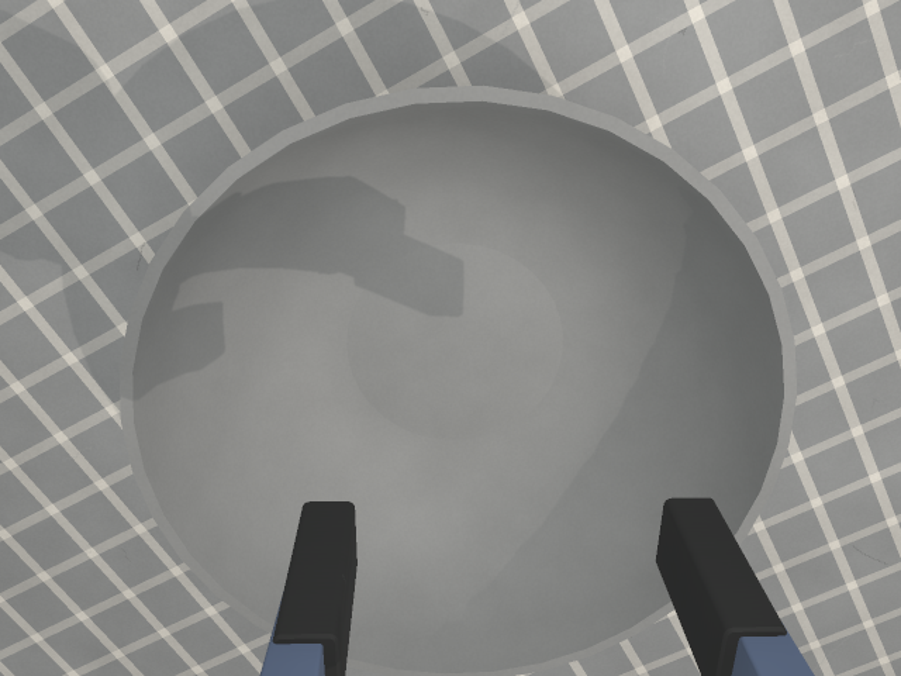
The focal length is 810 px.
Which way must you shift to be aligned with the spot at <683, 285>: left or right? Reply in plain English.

For alignment with the spot at <683, 285>, the direction of travel is right.

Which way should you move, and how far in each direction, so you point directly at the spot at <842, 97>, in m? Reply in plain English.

The gripper is lined up with the spot at <842, 97> once it moves 0.096 m right and 0.073 m up.

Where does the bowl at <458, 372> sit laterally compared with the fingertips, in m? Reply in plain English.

Taken left-right from the claw, the bowl is located 0.007 m left.

